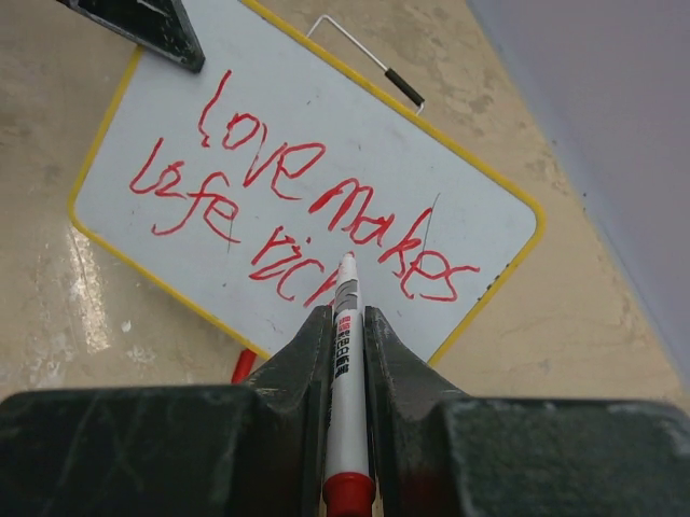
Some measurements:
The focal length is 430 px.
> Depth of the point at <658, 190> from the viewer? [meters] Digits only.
0.531
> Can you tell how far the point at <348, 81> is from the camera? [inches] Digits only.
10.4
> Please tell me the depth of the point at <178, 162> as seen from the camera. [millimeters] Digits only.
290
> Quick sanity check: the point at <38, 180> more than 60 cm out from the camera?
No
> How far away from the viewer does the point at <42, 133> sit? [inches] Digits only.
17.3
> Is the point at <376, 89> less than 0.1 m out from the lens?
No
